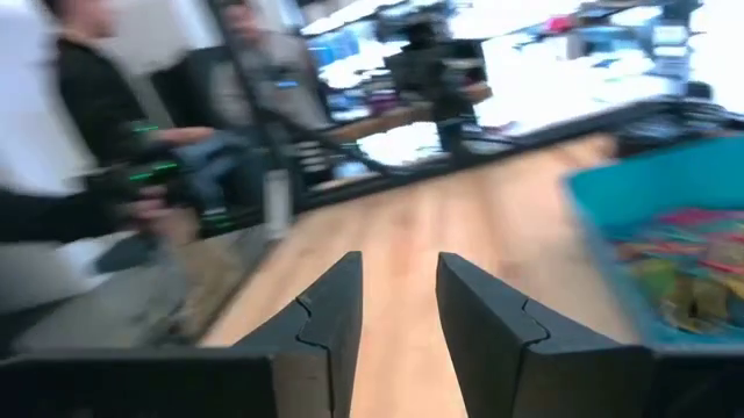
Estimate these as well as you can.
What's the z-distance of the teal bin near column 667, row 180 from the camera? About 0.388 m from the camera.
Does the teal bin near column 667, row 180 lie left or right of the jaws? Right!
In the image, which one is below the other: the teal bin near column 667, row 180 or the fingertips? The fingertips appear below the teal bin near column 667, row 180 in the image.
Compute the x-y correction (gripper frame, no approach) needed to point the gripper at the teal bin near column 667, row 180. You'd move 0.297 m to the right and 0.055 m down.
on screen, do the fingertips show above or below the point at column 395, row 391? The fingertips appear above the point at column 395, row 391 in the image.
